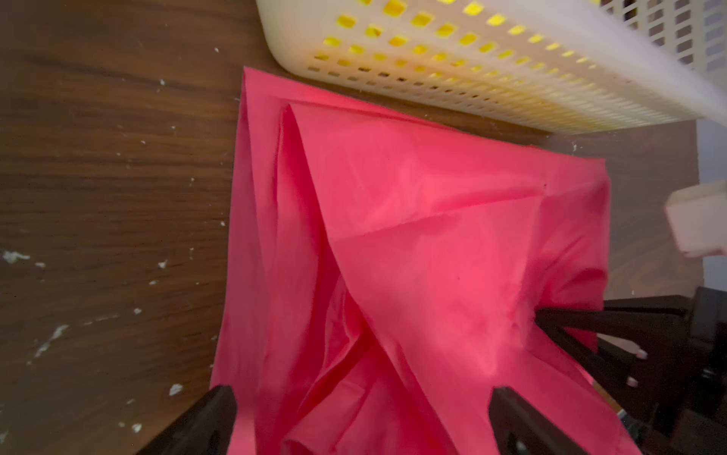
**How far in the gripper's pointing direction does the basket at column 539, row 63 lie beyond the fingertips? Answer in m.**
0.066 metres

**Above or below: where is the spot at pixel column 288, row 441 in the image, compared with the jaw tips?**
below

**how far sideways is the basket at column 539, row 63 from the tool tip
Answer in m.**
right: 0.074 metres

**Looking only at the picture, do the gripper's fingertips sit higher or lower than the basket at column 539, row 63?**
lower

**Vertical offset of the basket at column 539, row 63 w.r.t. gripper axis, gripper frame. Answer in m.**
up: 0.104 metres

